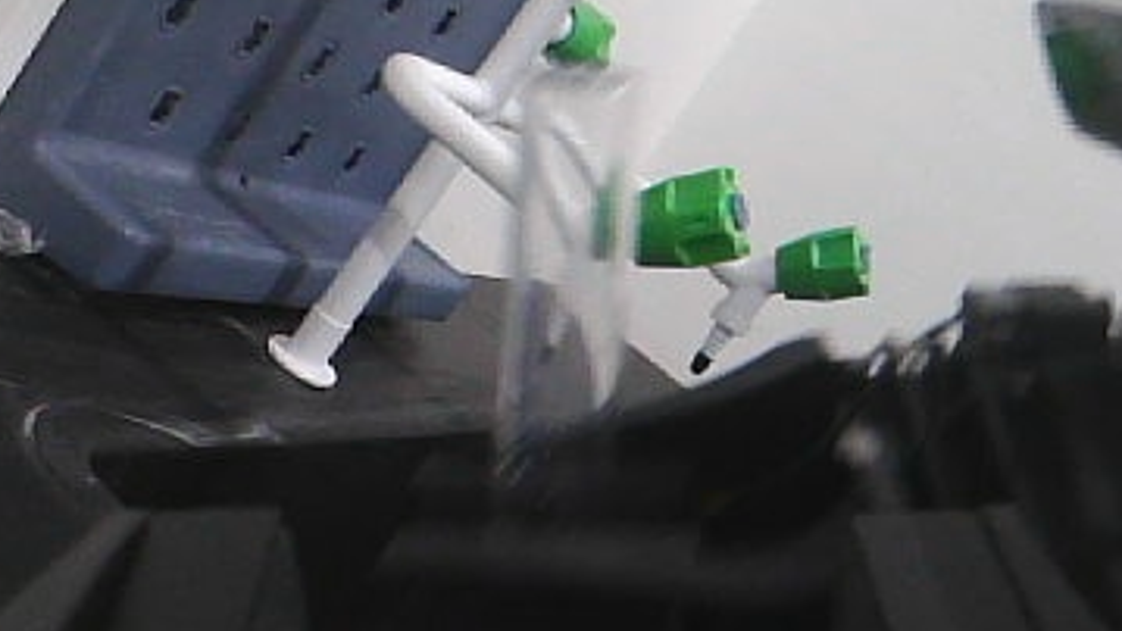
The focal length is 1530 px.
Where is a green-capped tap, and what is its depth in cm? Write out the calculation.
Location: (695, 213)
Opposite edges: (685, 176), (693, 266)
Size in pixels = sqrt((693 - 685)^2 + (266 - 176)^2) = 90 px
True size ≈ 4.0 cm
Depth = focal length * true size / size in pixels = 1530 * 4.0 / 90 = 68.0 cm
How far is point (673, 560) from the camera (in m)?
0.26
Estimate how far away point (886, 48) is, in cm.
141.2
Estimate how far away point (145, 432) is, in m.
0.69
